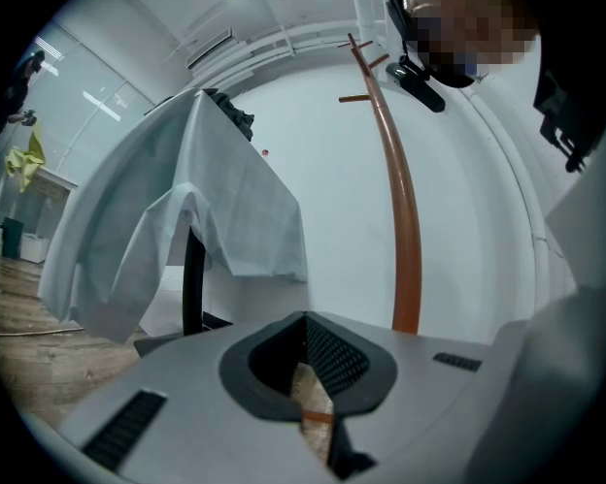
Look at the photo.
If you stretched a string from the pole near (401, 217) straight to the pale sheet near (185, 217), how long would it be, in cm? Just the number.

25.8

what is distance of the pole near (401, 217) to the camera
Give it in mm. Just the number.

166

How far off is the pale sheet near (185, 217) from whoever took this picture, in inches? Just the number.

5.4

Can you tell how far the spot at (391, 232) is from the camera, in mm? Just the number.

576

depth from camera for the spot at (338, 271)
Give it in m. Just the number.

0.615

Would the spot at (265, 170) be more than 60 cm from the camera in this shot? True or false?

False

